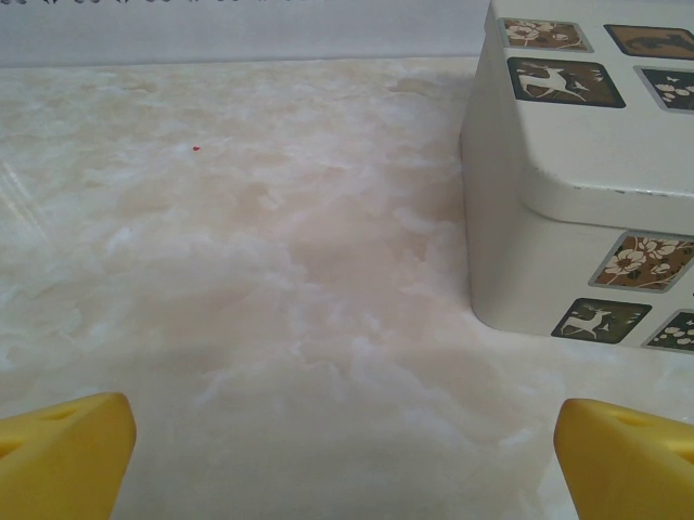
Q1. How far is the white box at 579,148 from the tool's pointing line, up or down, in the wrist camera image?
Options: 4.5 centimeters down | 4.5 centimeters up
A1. 4.5 centimeters up

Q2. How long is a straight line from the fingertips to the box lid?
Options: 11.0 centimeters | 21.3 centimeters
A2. 11.0 centimeters

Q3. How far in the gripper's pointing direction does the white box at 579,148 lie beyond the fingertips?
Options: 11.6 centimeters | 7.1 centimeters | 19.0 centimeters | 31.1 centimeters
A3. 7.1 centimeters

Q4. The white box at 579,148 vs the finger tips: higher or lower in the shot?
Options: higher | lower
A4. higher

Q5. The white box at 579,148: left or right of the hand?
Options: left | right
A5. right

